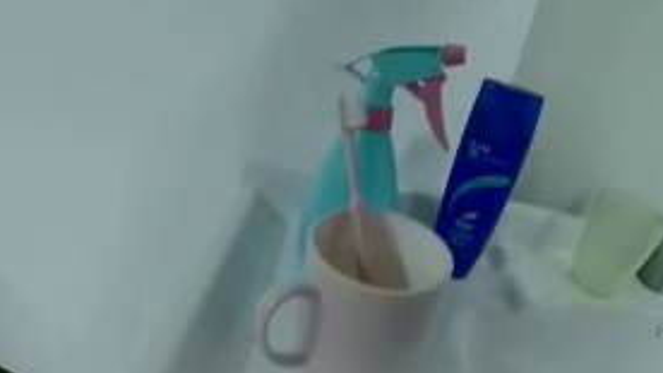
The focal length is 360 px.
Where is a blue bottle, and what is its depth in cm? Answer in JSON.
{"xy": [491, 176], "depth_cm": 29.0}
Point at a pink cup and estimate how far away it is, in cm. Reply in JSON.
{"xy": [375, 309], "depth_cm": 17.2}
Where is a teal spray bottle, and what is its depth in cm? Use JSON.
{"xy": [380, 128], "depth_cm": 25.3}
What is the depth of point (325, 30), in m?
0.315
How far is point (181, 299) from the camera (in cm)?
21.4
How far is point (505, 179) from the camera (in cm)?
28.8
